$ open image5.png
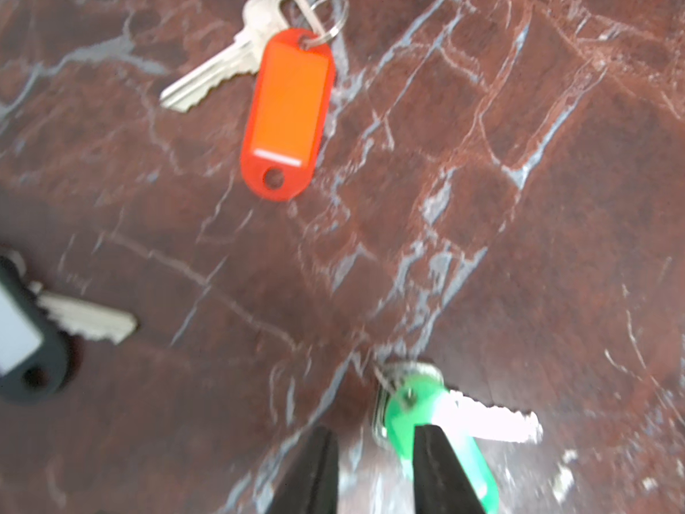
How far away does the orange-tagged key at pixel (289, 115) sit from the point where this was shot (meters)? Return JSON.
{"answer_m": 0.116}
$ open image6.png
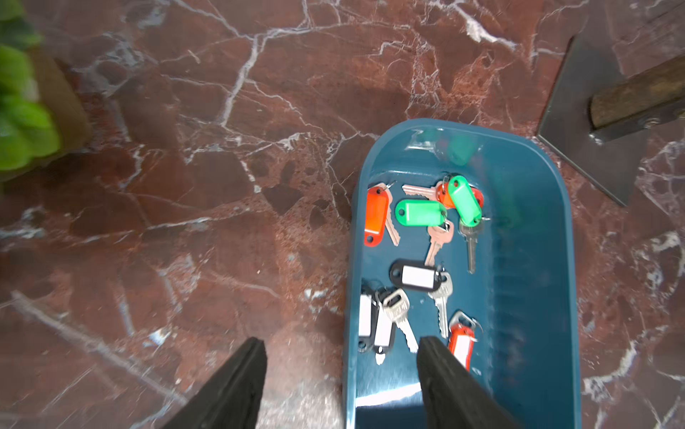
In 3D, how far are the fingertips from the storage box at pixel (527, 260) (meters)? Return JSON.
{"answer_m": 0.197}
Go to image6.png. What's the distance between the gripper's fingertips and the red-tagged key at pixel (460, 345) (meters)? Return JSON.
{"answer_m": 0.176}
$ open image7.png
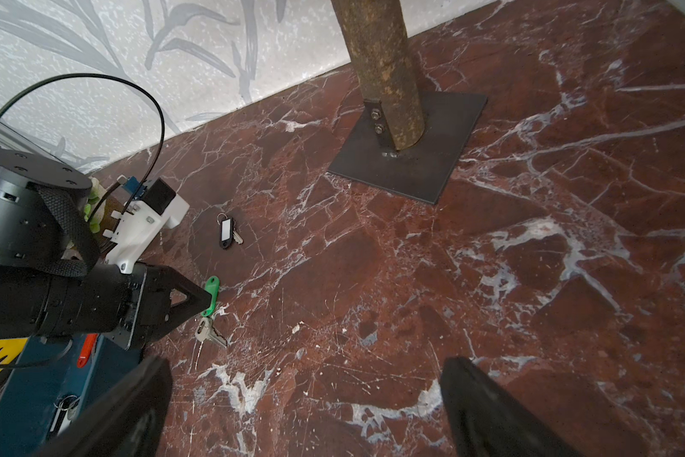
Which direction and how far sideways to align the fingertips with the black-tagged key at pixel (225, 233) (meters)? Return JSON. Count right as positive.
{"right_m": -0.116}
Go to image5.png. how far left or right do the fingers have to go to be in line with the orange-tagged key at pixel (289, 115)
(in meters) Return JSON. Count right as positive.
{"right_m": -0.026}
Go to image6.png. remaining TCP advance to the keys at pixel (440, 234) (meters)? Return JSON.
{"answer_m": 0.131}
